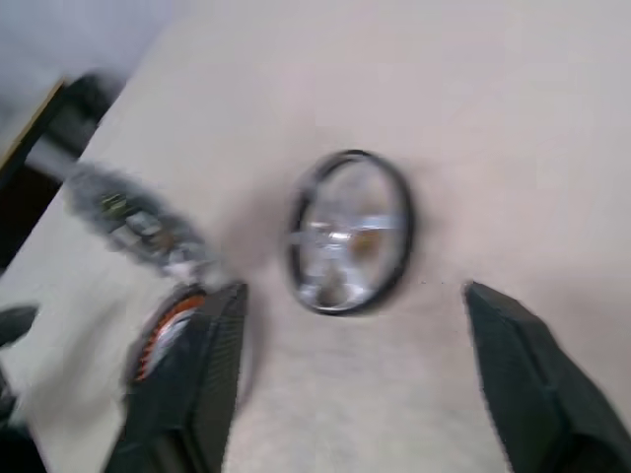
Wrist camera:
3D dist the rotor at <347, 232> to the surface at <238, 304> - 0.094 metres
the surface at <252, 392> depth value - 0.189 metres
the rotor at <347, 232> observed depth - 0.178 metres
3D dist the surface at <252, 392> to the surface at <593, 384> - 0.153 metres
the surface at <399, 314> depth from viewpoint - 0.156 metres
depth order the surface at <473, 256> vs the surface at <238, 304> - farther - The surface at <473, 256>
